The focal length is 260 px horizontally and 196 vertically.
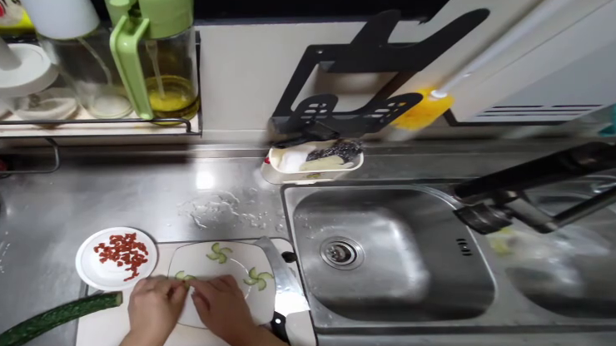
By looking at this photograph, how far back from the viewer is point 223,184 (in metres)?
0.55

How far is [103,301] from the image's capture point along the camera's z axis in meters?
0.32

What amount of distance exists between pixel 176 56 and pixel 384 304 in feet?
2.60

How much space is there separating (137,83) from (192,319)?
0.46 metres

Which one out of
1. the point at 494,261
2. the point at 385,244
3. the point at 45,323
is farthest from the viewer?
the point at 385,244

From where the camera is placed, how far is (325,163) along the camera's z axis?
562mm

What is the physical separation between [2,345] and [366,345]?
58.8 cm

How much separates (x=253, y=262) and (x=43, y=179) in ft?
1.70

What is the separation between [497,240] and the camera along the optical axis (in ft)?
2.95

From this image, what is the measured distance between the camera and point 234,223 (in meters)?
0.51

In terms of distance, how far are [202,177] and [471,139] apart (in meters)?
0.60

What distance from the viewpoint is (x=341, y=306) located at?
2.243 ft

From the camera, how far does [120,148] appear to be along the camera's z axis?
0.49m

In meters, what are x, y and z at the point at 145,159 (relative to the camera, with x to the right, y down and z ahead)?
(-0.351, -0.048, 0.525)

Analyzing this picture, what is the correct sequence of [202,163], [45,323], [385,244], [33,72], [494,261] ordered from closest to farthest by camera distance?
[33,72] → [45,323] → [202,163] → [494,261] → [385,244]

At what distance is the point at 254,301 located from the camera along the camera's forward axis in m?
0.43

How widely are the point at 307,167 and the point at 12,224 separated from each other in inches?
24.78

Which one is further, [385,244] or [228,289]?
[385,244]

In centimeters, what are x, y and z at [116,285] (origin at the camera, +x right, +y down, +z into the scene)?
(-30.7, 25.8, 35.2)

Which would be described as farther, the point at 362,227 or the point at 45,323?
the point at 362,227

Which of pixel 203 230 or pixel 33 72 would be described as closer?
pixel 33 72

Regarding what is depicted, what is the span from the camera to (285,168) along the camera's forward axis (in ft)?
1.86

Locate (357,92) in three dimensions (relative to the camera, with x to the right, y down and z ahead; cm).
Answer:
(6.5, -16.4, 49.7)
